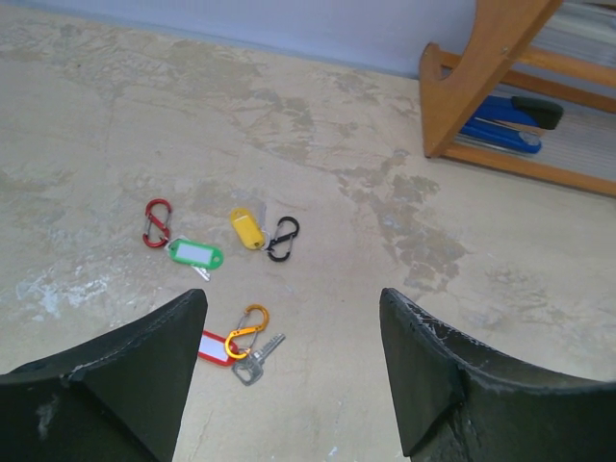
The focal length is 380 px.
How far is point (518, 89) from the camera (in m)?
0.56
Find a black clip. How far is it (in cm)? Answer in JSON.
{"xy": [284, 238], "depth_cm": 37.2}
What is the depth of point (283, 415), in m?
0.30
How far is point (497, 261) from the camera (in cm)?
42.0
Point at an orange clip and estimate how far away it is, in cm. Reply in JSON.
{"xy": [247, 330], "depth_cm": 32.3}
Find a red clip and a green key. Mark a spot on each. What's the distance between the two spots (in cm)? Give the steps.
Red clip: at (156, 221), depth ≈ 35.0 cm
Green key: at (194, 254), depth ≈ 34.6 cm
Gap across the image ≈ 4.8 cm
Depth gap = 35.0 - 34.6 = 0.4 cm
Distance = √(gap across the image² + depth gap²) = √(4.8² + 0.4²) = 4.8 cm
